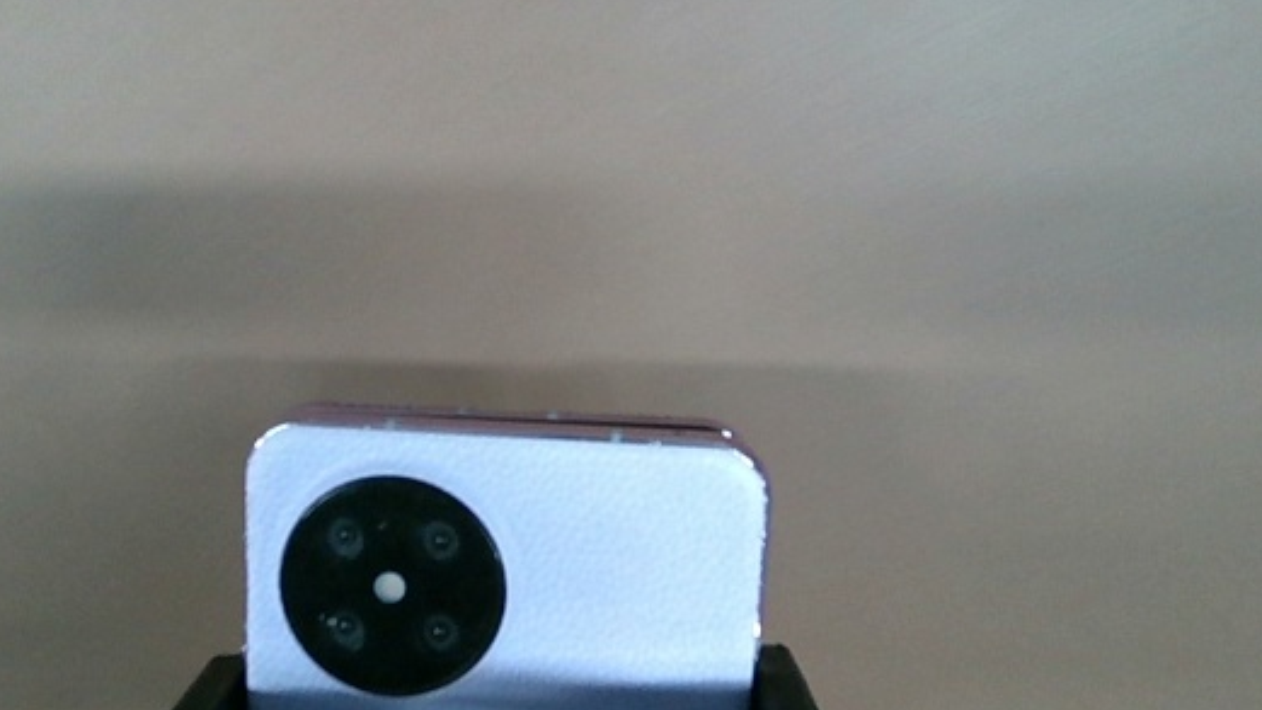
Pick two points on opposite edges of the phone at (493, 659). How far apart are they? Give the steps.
Actual span ≈ 6.9 cm
Edge pixels: (248, 659), (754, 659)
Span in the image = 754 − 248 = 506 px
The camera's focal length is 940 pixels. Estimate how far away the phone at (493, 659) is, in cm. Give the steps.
Distance from the camera = focal length × actual span ÷ span in the image = 940 × 6.9 ÷ 506 = 12.8 cm
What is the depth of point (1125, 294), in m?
0.195
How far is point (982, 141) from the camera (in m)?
0.190
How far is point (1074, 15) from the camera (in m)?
0.184
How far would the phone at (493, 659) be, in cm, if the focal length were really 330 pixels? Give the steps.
Distance from the camera = focal length × actual span ÷ span in the image = 330 × 6.9 ÷ 506 = 4.5 cm
